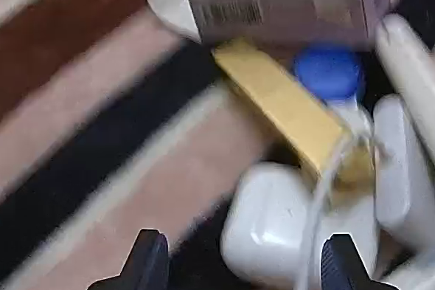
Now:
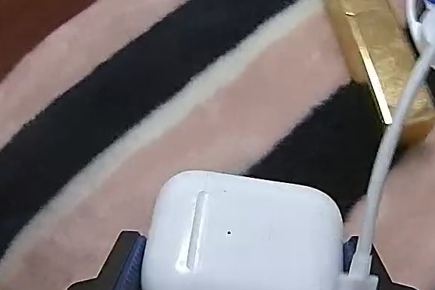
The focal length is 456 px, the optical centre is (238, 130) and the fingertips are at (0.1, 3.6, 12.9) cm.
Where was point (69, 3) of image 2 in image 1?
out of view
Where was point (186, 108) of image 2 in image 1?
[88, 226]
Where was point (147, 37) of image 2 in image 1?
[50, 157]
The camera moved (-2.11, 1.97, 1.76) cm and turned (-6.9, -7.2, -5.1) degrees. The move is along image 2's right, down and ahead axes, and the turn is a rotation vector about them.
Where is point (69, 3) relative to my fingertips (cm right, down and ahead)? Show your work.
Same point in image 1: out of view, so can't triangulate
Estimated depth ≈ 19.3 cm
Right of the camera ≈ -7.7 cm
Down from the camera ≈ -5.8 cm
Offset = (right, down, depth) − fingertips = (-7.7, -5.8, 19.3) − (0.1, 3.6, 12.9) = (-7.8, -9.4, 6.4) cm
Between the fingers? no
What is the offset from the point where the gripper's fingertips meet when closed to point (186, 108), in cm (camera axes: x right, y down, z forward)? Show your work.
Same point in image 1: (88, 226)
Lens distortion: too large to triangulate
Estimated depth ≈ 15.7 cm
Right of the camera = (x − centre x) × depth / focal length = (186 − 238) × 15.7 / 456 = -1.8 cm
Down from the camera = (y − centre y) × depth / focal length = (108 − 130) × 15.7 / 456 = -0.8 cm
Offset = (right, down, depth) − fingertips = (-1.8, -0.8, 15.7) − (0.1, 3.6, 12.9) = (-1.9, -4.4, 2.8) cm
Between the fingers? no
